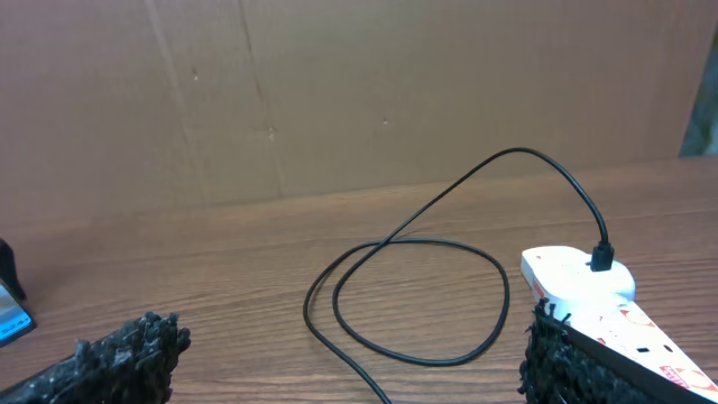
Are the gripper fingertips closer than 60 centimetres to the black plug located at (601, 258)? Answer yes or no.
yes
